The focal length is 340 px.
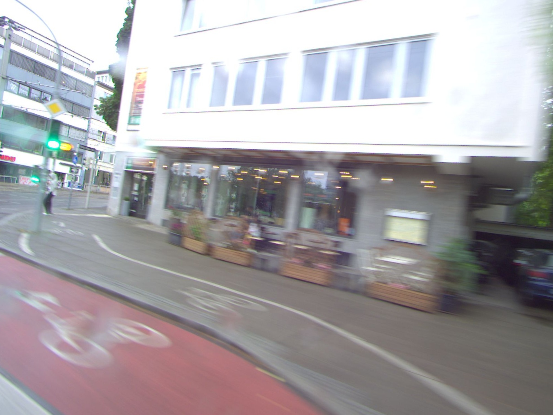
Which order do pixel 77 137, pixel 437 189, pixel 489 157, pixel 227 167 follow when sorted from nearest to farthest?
pixel 489 157 < pixel 437 189 < pixel 227 167 < pixel 77 137

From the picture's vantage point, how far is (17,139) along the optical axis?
47592 mm

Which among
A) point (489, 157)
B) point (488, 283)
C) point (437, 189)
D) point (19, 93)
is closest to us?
point (489, 157)

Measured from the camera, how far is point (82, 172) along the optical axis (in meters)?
50.2

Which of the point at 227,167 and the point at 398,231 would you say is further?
the point at 227,167

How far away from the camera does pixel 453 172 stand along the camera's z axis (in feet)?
29.8

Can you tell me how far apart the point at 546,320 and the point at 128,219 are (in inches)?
643

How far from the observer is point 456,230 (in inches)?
361

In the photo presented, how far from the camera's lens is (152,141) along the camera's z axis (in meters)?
14.4

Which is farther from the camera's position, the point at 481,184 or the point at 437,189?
the point at 481,184

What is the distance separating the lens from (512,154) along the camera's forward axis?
7609 mm

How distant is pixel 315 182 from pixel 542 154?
6.41m

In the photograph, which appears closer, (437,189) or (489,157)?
(489,157)

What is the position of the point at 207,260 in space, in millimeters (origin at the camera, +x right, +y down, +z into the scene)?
(-1818, 1377, 9232)

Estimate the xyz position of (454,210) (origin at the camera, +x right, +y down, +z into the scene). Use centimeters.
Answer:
(500, 7, 926)

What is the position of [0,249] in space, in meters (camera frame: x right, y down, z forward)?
(-5.71, 0.84, 7.47)

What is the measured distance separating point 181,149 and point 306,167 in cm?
520

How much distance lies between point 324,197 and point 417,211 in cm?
307

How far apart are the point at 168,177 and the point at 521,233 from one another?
52.5 ft

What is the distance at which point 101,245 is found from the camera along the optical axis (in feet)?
31.0

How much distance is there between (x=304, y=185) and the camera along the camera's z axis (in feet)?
39.3

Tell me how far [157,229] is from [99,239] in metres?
4.59

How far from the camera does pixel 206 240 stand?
977cm
